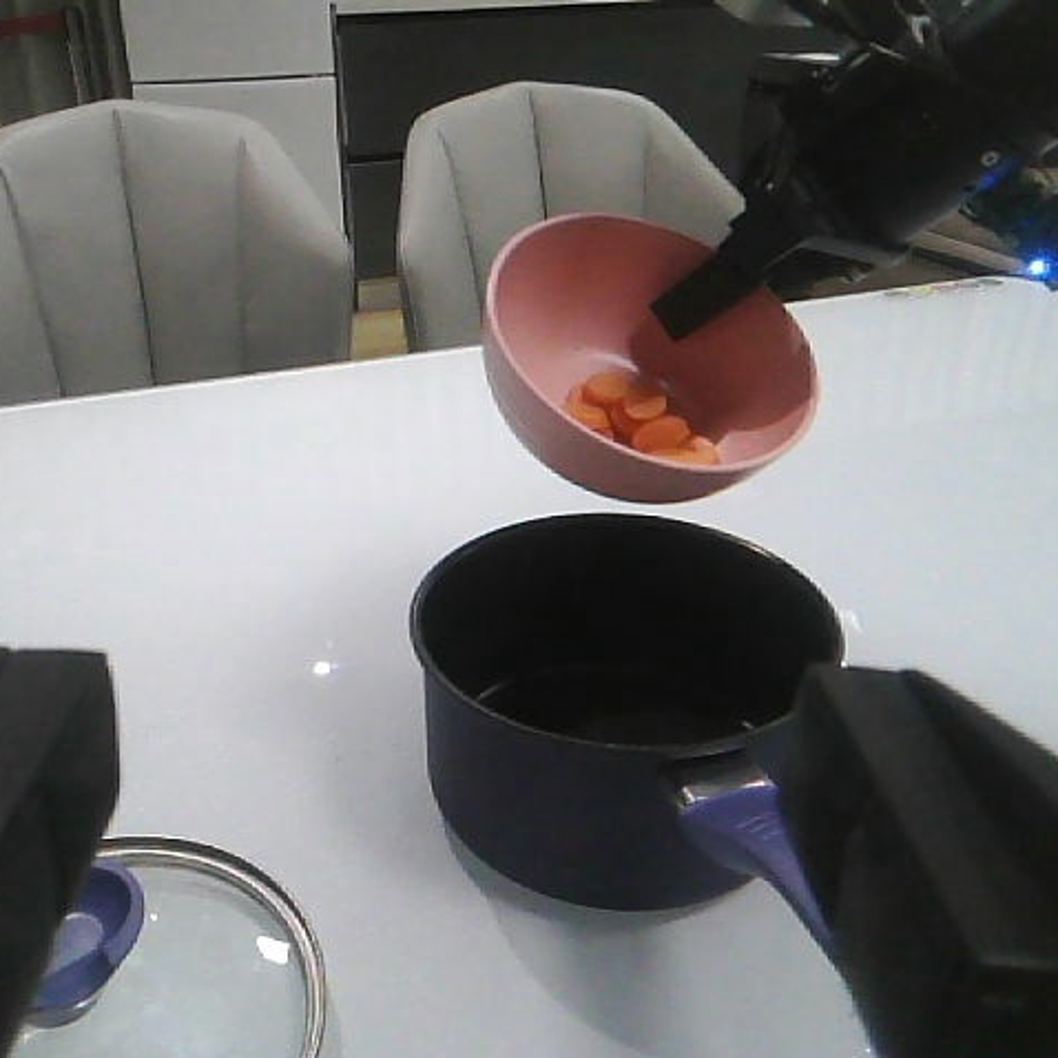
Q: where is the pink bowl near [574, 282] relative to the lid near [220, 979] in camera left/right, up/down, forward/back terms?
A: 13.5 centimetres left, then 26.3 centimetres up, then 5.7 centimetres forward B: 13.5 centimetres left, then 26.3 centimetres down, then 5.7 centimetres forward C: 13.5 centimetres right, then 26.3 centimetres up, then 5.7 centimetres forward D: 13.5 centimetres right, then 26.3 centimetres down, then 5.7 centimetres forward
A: C
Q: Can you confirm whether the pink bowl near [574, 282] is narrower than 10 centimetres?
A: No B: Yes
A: A
